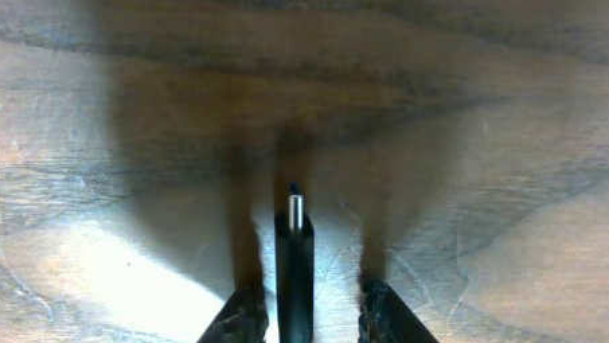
Query: Let me know the depth of the surface at 244,42. Give it in mm. Tell me briefly.
Result: About 67 millimetres.
Query: The surface at 563,199 — depth (mm)? Tell me briefly.
Result: It's about 86 millimetres away.
Query: Check which of the surface at 541,320 and the surface at 321,112 is farther from the camera. Tell me briefly.
Result: The surface at 541,320, it's more distant.
Query: Give the 3D distance separating the surface at 321,112 and the surface at 541,320. Give it in mm. Tell me briefly.
Result: Close to 76 millimetres.
